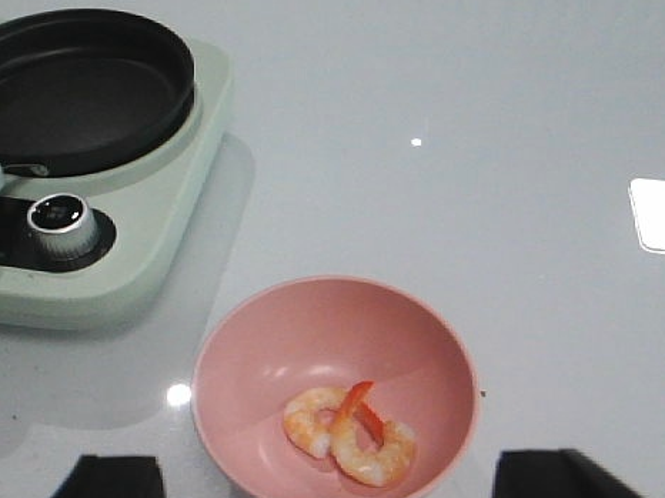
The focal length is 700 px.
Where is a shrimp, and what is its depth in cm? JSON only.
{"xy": [383, 467], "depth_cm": 34.4}
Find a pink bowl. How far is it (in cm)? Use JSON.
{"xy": [304, 334], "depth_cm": 37.5}
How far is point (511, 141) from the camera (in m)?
0.534
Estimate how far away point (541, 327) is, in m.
0.419
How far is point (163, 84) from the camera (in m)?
0.481
